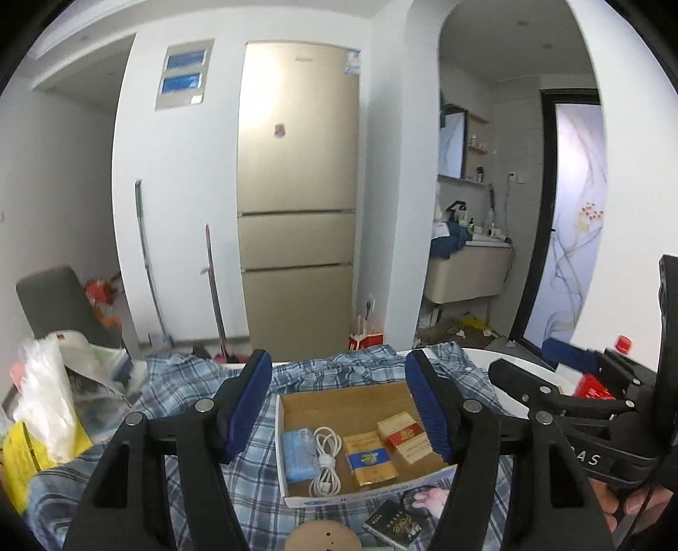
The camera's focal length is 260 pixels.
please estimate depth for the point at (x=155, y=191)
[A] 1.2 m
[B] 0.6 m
[A] 1.2 m
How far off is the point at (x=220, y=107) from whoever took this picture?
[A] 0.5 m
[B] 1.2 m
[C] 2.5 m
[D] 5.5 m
[B] 1.2 m
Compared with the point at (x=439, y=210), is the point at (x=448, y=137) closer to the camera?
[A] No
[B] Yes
[A] No
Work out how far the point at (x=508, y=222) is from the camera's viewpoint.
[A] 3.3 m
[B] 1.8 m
[B] 1.8 m
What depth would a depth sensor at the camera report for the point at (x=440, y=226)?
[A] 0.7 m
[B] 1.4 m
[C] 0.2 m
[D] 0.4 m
[B] 1.4 m
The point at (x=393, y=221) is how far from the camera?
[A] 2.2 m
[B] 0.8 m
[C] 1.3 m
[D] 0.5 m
[C] 1.3 m
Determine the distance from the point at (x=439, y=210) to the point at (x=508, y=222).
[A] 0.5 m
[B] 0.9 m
[B] 0.9 m
